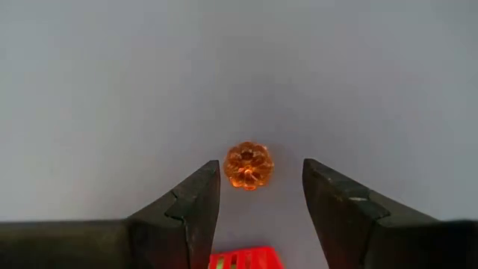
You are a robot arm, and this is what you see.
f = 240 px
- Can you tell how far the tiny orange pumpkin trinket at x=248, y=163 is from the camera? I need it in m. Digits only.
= 0.114
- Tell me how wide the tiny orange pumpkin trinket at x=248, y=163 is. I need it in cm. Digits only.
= 2.2
